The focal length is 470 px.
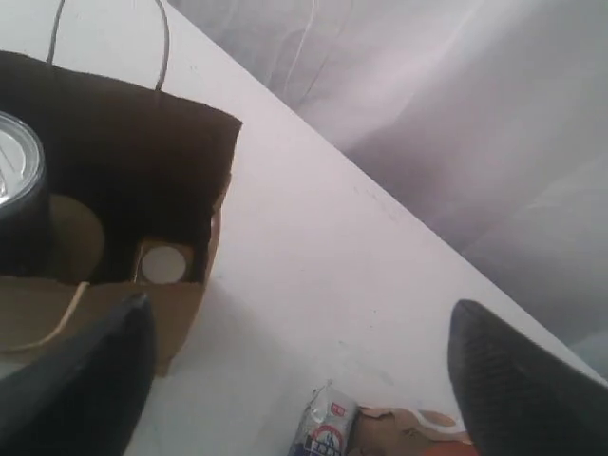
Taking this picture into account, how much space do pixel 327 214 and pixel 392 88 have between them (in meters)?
0.23

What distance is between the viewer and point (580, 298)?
72.1cm

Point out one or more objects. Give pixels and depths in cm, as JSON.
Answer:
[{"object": "can", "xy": [17, 185], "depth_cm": 27.7}, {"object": "white bottle cap", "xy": [160, 264], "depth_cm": 51.1}, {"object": "round olive lid", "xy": [74, 237], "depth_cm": 37.5}, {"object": "bag", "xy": [123, 133], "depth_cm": 37.9}]

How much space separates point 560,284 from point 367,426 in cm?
41.1

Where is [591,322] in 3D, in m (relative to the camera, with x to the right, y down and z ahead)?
(0.445, 0.177, 0.730)

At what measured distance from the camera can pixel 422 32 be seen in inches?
26.42

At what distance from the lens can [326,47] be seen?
78.8 centimetres

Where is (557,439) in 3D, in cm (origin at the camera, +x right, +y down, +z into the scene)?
(4.0, 3.6, 7.4)

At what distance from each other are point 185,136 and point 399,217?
1.473 ft

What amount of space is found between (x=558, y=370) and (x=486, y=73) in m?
0.62

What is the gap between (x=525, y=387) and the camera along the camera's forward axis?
0.278 ft

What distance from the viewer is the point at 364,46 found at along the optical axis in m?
0.74

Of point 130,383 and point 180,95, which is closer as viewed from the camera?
point 130,383

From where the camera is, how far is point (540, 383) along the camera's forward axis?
0.263 feet

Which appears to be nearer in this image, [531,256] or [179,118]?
[179,118]

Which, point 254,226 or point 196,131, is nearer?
point 196,131

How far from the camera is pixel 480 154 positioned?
70.1 cm

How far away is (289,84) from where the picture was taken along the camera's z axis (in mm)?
879
